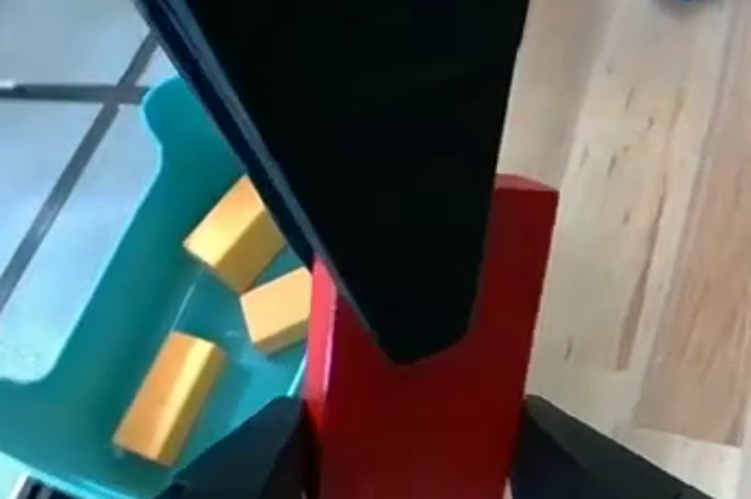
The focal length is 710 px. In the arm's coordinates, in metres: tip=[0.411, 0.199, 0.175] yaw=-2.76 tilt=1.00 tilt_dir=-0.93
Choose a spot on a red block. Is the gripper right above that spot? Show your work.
Red block: at (413, 402)
Going straight down, the gripper lands at: (412, 433)
Offset right in the image ≈ 0.006 m
Offset up in the image ≈ -0.004 m
Image right, in the arm's axes = (cos(yaw), sin(yaw)) = (cos(-2.76), sin(-2.76)) = (-0.928, -0.372)
Image up, in the arm's axes = (-sin(yaw), cos(yaw)) = (0.372, -0.928)
Move = offset right · image right + offset up · image up = 0.006 · (-0.928, -0.372) + (-0.004) · (0.372, -0.928) = (-0.007, 0.001) m
Target = tip + move = (0.411, 0.199) + (-0.007, 0.001) = (0.404, 0.200) m
Distance to move = √((-0.007)² + 0.001²) = 0.007 m
Lined up (within 0.02 m)? 0.007 < 0.02, so yes
